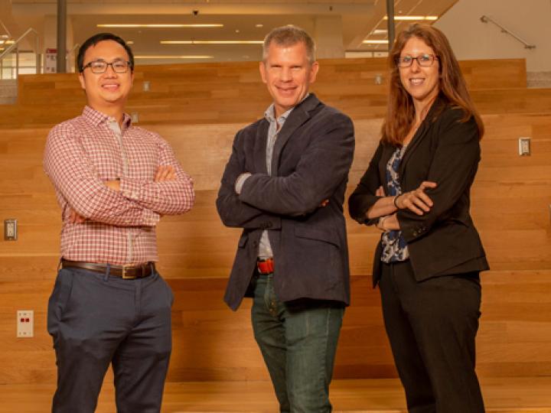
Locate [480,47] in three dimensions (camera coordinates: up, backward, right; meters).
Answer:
(2.27, -10.56, 2.92)

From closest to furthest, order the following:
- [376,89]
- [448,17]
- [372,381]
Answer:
[372,381]
[376,89]
[448,17]

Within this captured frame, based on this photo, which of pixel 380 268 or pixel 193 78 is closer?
pixel 380 268

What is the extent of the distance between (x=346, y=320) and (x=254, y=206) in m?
1.34

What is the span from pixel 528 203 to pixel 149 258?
1.99 metres

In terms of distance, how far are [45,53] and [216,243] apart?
6.11 m

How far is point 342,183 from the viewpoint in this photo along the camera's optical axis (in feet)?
6.15

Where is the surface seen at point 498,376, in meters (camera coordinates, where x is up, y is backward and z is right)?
(-0.68, -2.97, 0.89)

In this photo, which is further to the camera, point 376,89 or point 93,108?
point 376,89

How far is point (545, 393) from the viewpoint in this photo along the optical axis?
2711mm

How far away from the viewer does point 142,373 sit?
1868 mm

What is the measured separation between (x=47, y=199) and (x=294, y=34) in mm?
1896

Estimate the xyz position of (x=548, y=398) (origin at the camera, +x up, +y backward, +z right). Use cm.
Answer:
(-68, -263, 96)

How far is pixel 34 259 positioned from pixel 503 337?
197cm

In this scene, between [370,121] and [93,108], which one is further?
[370,121]

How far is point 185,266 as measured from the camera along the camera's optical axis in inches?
128

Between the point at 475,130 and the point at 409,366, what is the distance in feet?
2.11

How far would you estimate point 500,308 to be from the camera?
9.84 ft

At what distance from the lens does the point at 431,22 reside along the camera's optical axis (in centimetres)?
1311

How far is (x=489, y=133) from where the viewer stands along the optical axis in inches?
134

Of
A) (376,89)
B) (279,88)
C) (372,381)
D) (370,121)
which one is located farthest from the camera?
(376,89)

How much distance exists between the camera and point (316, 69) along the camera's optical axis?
188 cm

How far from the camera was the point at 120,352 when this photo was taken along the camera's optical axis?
187cm
